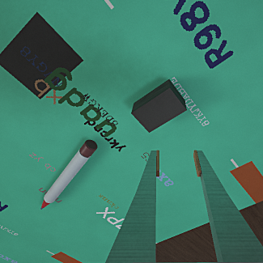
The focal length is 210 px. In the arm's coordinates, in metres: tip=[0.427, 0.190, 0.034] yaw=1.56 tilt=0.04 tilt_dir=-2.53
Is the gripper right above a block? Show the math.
Block: at (158, 106)
Spot straight below the gripper: (172, 101)
Error right in the picture ~ -0.011 m
Error up in the picture ~ -0.005 m
Picture right, in the arm's axes = (cos(yaw), sin(yaw)) = (cos(1.56), sin(1.56)) = (0.011, 1.000)
Picture up, in the arm's axes = (-sin(yaw), cos(yaw)) = (-1.000, 0.011)
Move = error right * picture right + error up * picture up = -0.011 * (0.011, 1.000) + (-0.005) * (-1.000, 0.011) = (0.005, -0.011) m
Goal = tip + move = (0.427, 0.190) + (0.005, -0.011) = (0.432, 0.179) m
Distance to move = sqrt(0.005**2 + (-0.011)**2) = 0.012 m
Lined up (within 0.02 m)? 0.012 < 0.02, so yes
